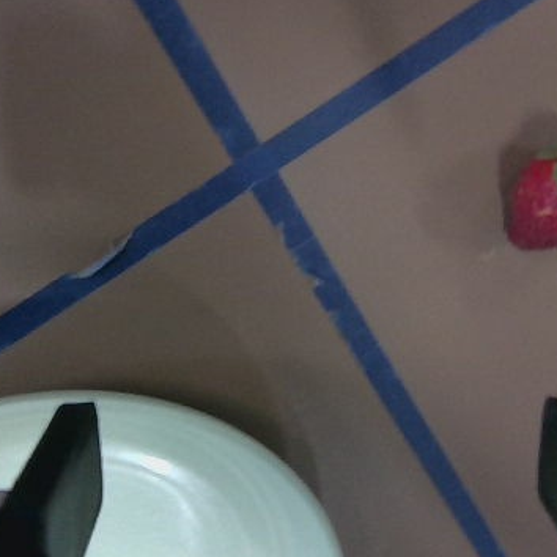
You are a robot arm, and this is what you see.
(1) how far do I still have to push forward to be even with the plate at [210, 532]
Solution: 8.1 cm
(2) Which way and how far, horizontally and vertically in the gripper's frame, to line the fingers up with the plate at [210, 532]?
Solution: left 3.3 cm and down 8.2 cm
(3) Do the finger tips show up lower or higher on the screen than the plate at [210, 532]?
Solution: higher
